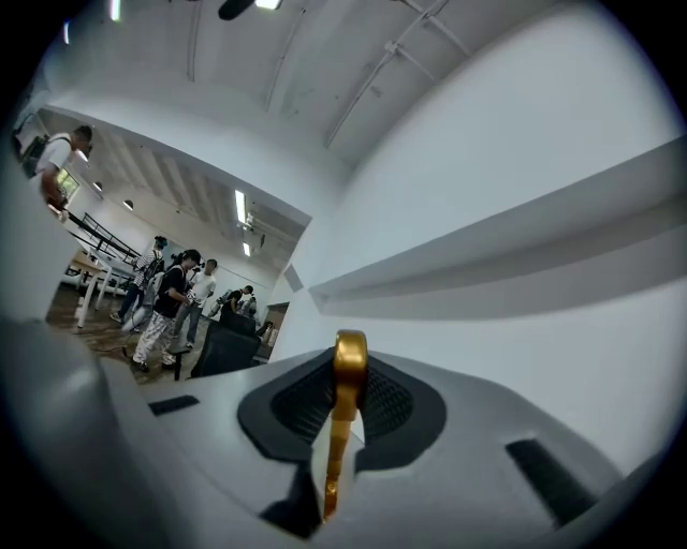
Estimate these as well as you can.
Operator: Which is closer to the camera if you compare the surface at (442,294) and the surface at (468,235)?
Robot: Of the surface at (468,235) and the surface at (442,294), the one nearer the lens is the surface at (468,235).
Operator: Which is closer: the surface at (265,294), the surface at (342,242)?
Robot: Looking at the surface at (265,294) and the surface at (342,242), the camera sits closer to the surface at (342,242).
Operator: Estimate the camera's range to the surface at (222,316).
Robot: From the lens, the surface at (222,316) is about 1.308 m away.
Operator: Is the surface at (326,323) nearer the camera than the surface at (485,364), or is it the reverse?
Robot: In this photo, of the surface at (326,323) and the surface at (485,364), the one closer to the camera is the surface at (485,364).
